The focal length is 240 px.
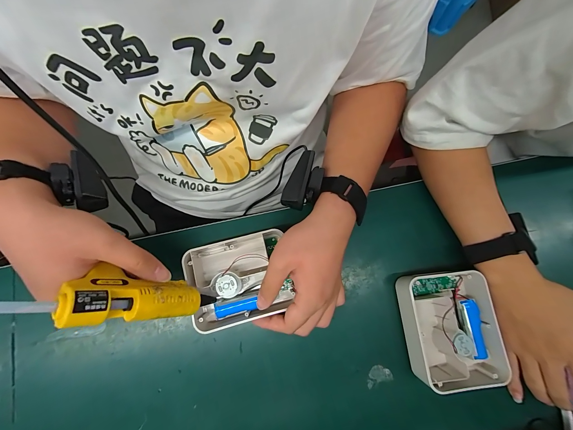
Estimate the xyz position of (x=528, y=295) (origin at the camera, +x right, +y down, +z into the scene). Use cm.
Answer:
(28.2, 9.4, 28.2)

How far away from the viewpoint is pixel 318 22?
20.7cm

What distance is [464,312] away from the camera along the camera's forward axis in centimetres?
30.1

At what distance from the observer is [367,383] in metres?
0.308

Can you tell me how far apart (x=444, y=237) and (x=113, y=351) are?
46.7cm

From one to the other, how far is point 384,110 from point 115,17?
291 mm

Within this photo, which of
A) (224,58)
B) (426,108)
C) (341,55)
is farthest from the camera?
(426,108)

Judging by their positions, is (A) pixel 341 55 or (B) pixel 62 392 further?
(B) pixel 62 392

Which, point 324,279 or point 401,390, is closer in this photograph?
point 324,279

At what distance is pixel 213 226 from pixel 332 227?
171 mm

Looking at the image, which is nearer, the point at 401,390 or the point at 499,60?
the point at 499,60

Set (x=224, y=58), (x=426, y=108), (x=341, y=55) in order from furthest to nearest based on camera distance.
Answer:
(x=426, y=108) → (x=341, y=55) → (x=224, y=58)

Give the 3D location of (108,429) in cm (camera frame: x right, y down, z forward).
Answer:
(-21.4, 25.7, 28.9)

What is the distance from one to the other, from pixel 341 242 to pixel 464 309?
0.185 m

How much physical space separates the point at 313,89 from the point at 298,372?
347mm

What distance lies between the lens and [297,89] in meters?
0.268

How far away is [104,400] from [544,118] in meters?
0.593

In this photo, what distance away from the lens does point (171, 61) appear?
21.1 cm

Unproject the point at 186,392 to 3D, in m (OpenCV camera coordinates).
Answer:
(-0.124, 0.220, 0.298)

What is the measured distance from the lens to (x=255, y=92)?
0.837 feet

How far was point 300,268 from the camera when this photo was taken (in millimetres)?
255

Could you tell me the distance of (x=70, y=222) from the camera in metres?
0.216

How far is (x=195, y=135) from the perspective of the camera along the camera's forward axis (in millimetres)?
330
